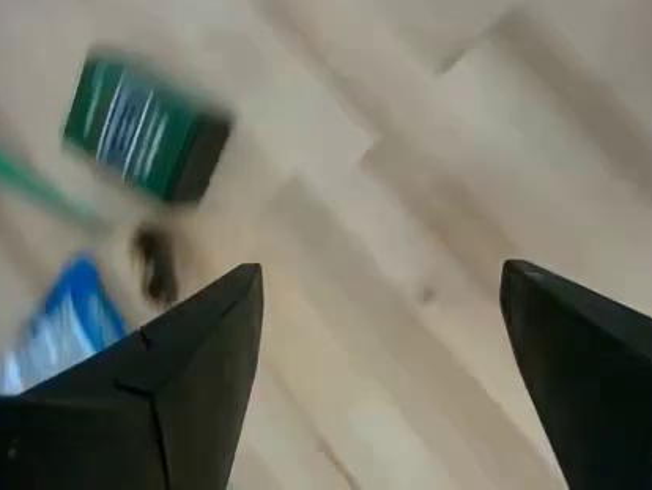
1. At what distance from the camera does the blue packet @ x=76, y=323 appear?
30.8 cm.
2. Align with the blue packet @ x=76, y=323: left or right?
Left.
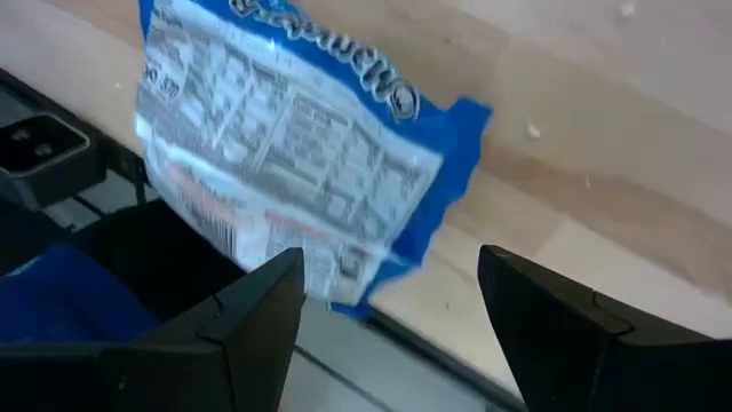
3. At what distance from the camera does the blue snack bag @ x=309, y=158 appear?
11.8 cm.
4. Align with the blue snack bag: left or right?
Left.
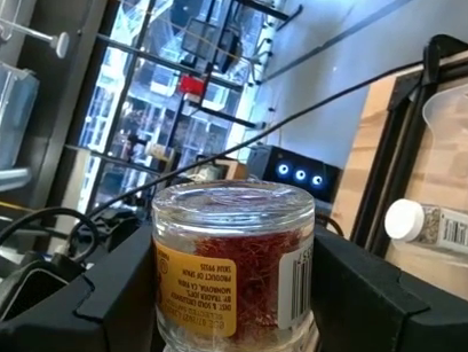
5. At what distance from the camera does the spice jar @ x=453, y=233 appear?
39.7 cm.
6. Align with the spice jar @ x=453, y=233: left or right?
Right.
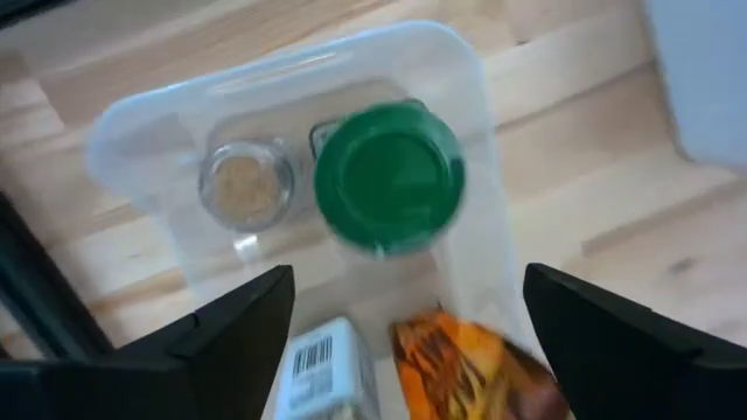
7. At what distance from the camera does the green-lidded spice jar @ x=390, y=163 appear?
10.3 cm.
